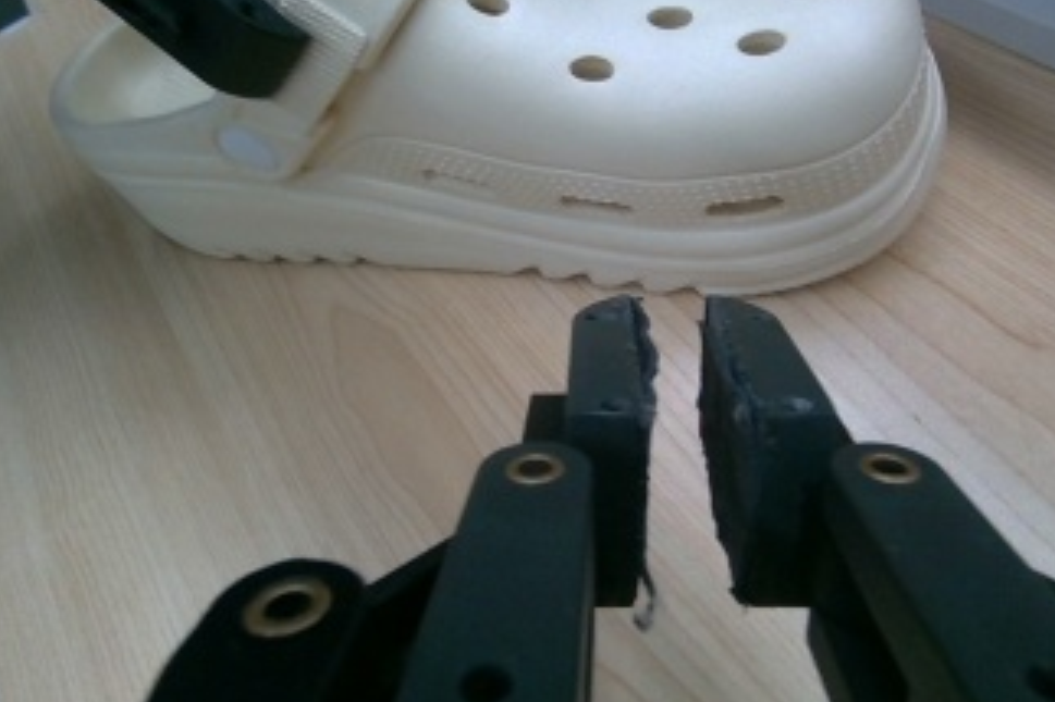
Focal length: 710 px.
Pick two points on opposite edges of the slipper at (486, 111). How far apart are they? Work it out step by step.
True size ≈ 26.0 cm
Edge pixels: (53, 111), (942, 111)
Apparent size = 942 - 53 = 889 px
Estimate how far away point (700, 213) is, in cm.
17.8
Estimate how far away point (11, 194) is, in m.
0.285
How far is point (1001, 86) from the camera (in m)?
0.209
